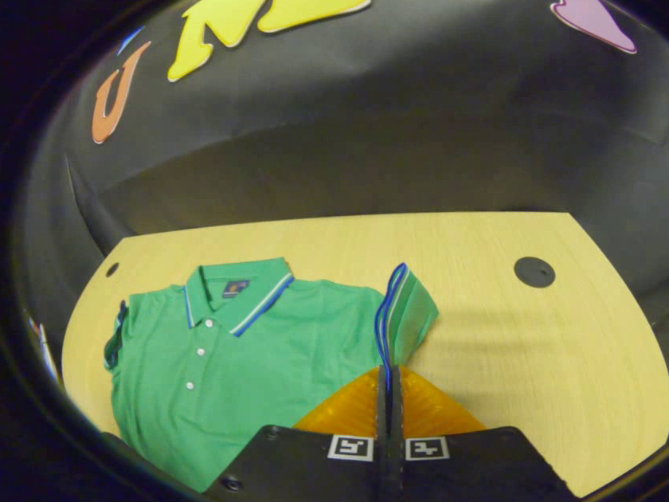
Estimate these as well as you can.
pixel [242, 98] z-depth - 26.4 centimeters
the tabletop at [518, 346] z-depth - 16.9 centimeters
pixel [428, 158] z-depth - 29.1 centimeters
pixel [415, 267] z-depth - 28.7 centimeters
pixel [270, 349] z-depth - 22.6 centimeters
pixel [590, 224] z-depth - 26.0 centimeters
